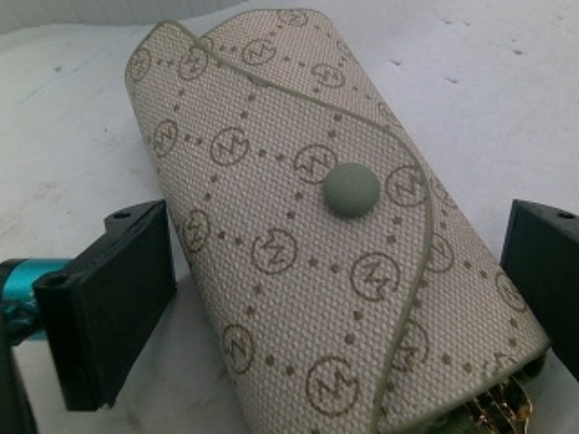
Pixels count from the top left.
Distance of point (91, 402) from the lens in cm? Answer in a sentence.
I'd say 6.3 centimetres.
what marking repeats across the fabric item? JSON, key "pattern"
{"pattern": "circled monogram logos linked by dotted lines"}
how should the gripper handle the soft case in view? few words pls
Grip the sides gently, don't crush
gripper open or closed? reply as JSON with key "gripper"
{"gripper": "open"}
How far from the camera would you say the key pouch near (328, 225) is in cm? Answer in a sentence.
I'd say 7.0 centimetres.
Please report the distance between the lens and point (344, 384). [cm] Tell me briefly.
6.1 centimetres or so.
